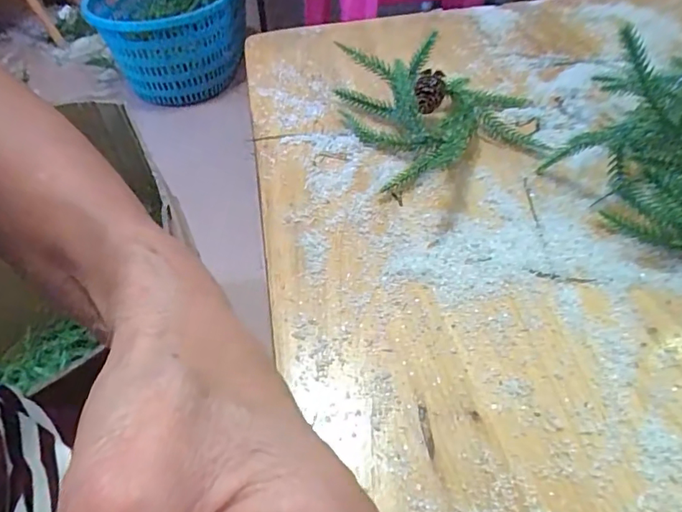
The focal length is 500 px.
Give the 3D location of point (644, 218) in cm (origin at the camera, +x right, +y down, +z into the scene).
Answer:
(16.7, -2.1, 27.2)

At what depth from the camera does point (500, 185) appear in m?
0.297

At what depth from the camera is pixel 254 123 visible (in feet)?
1.159

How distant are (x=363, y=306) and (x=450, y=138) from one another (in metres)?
0.122

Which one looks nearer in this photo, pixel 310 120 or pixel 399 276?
pixel 399 276

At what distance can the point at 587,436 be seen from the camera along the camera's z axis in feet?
0.654

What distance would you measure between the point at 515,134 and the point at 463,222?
86 millimetres

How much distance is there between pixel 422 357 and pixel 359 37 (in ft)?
1.098

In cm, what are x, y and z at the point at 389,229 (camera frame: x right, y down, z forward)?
(2.7, -1.5, 27.8)

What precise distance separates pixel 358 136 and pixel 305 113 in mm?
48

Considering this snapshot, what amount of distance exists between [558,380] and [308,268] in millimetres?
131

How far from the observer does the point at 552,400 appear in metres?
0.210

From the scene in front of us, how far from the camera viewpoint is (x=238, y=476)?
10.4 cm

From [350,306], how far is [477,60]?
250 millimetres

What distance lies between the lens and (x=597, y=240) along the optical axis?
26.3 cm

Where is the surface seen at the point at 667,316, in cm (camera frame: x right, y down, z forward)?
(15.4, 2.9, 23.4)

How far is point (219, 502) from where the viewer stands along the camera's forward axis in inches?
3.97

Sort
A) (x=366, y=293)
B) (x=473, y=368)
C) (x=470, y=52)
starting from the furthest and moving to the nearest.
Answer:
(x=470, y=52)
(x=366, y=293)
(x=473, y=368)

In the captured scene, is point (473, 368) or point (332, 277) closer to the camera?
point (473, 368)

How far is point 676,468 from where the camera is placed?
0.189m

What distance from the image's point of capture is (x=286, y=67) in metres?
0.395

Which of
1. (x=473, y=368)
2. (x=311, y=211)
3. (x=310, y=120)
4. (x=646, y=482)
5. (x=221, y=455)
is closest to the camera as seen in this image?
(x=221, y=455)

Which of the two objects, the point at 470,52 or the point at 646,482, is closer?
the point at 646,482
